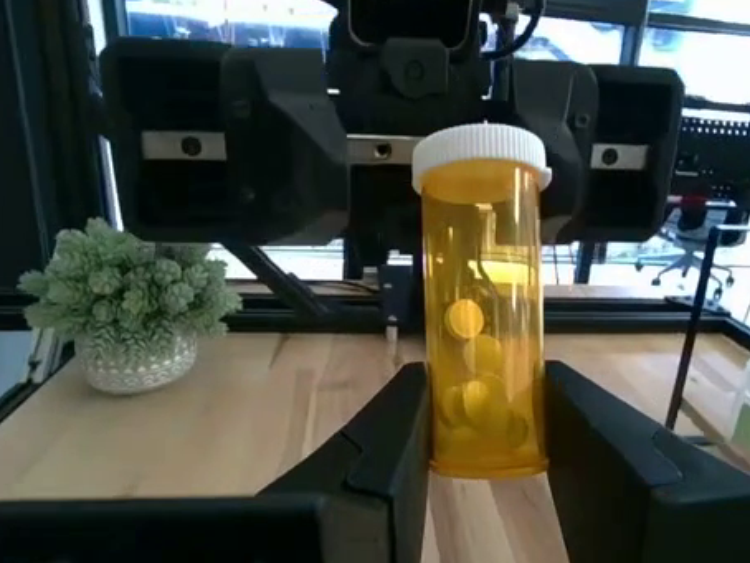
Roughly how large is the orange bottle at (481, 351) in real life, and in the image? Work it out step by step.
Real size ≈ 6.4 cm
Opposite edges: (481, 124), (481, 476)
Size in the image = 476 - 124 = 352 px
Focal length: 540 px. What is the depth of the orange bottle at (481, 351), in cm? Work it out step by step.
Distance = focal length * real size / size in the image = 540 * 6.4 / 352 = 9.8 cm
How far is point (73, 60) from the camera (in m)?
0.52
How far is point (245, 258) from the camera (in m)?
0.56
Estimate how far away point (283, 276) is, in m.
0.57
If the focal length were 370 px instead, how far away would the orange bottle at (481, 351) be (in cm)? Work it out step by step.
Distance = focal length * real size / size in the image = 370 * 6.4 / 352 = 6.7 cm
